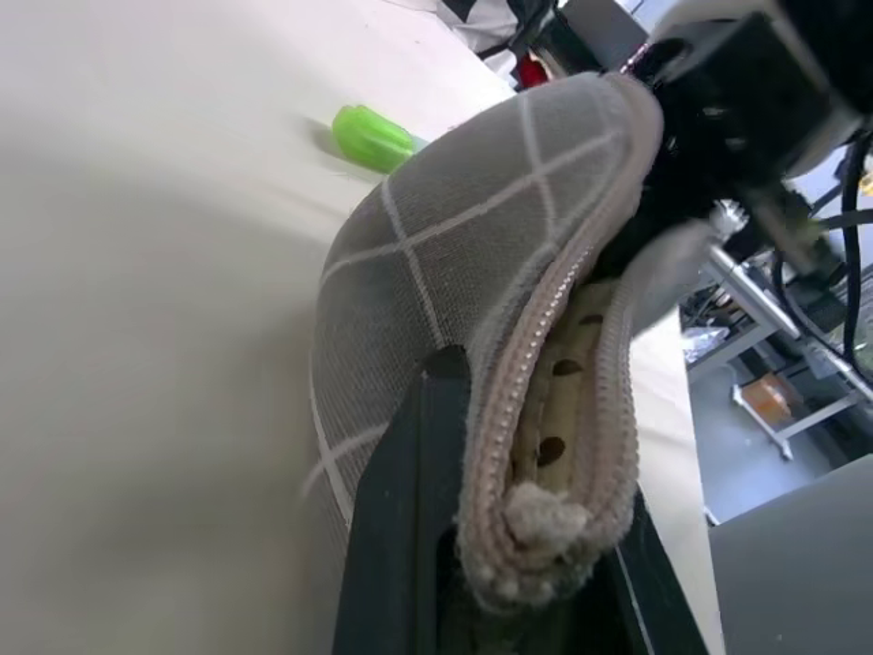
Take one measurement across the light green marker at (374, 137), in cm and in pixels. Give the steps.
Physical span ≈ 2.7 cm
Endpoints: (359, 163), (386, 118)
Span in the image = √((386 − 359)² + (163 − 118)²) = 52 px
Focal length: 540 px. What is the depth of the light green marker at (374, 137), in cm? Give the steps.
Depth = focal length × physical span / span in the image = 540 × 2.7 / 52 = 28.0 cm
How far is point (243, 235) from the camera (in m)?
0.178
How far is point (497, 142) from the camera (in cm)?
10.9
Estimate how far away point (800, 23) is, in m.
0.139
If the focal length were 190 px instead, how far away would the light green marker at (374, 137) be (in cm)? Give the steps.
Depth = focal length × physical span / span in the image = 190 × 2.7 / 52 = 9.9 cm
